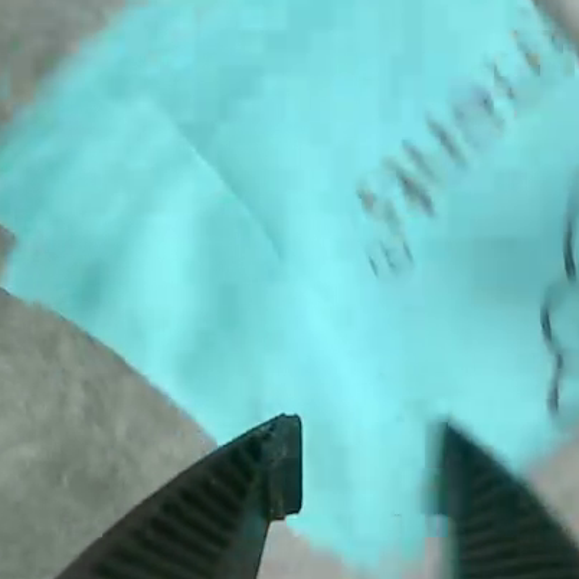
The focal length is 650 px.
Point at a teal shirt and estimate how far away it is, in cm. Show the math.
Location: (347, 244)
Edges: (152, 380), (563, 33)
Size in pixels = √((563 - 152)² + (380 - 33)²) = 538 px
Real size ≈ 16.1 cm
Depth = focal length · real size / size in pixels = 650 · 16.1 / 538 = 19.5 cm
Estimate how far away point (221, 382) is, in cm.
21.1
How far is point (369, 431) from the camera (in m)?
0.217
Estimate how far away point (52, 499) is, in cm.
22.6
